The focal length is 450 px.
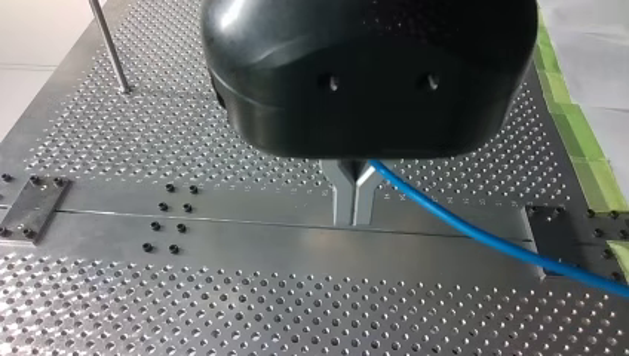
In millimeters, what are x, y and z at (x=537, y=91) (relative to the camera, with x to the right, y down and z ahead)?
(349, -162, 725)

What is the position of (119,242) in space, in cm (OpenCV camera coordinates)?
(-23.1, 5.8, 52.2)

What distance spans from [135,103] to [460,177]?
0.487 metres

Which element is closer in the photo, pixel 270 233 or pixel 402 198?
pixel 270 233

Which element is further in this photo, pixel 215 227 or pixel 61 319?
pixel 215 227

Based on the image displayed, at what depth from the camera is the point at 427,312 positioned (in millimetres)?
474

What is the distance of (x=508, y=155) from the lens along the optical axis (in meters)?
0.629

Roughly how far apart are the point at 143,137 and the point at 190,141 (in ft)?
0.224

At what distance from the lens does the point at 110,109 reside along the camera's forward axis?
0.674 metres

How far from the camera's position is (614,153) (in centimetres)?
63.6

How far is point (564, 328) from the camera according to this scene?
0.466 metres

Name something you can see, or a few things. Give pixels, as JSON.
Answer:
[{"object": "blue cable", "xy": [472, 232]}]

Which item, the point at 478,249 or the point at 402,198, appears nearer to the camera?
the point at 478,249

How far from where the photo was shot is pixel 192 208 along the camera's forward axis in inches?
21.88

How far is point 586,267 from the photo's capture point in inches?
20.21

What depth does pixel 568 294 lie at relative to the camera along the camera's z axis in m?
0.492

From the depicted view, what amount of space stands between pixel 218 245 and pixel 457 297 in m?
0.272

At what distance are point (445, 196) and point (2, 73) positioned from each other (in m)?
1.947
